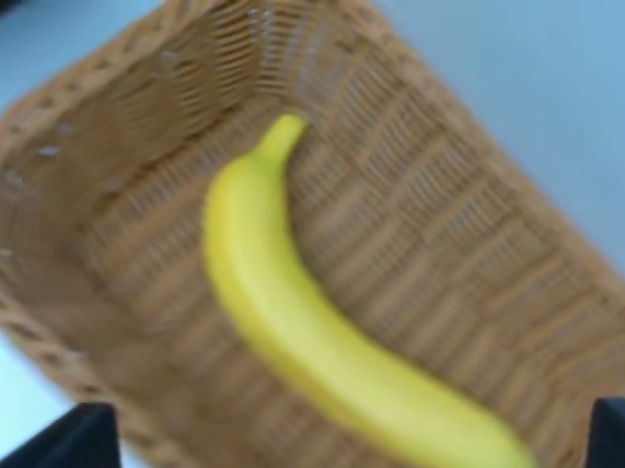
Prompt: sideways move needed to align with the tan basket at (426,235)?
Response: 3.9 cm right

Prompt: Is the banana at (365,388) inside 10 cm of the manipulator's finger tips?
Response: No

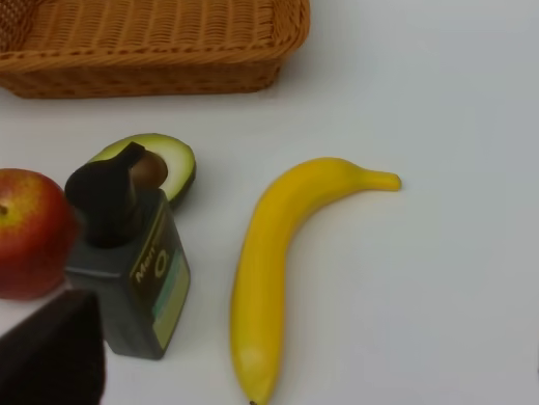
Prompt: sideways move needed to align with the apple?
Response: 17.5 cm left

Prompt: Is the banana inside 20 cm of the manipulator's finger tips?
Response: No

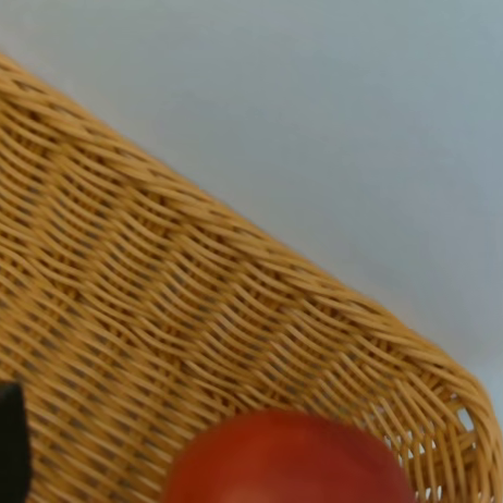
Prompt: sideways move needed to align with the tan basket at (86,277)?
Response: 7.1 cm left

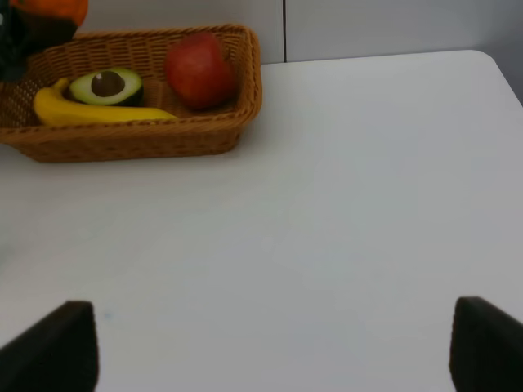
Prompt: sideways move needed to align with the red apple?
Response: 6.6 cm left

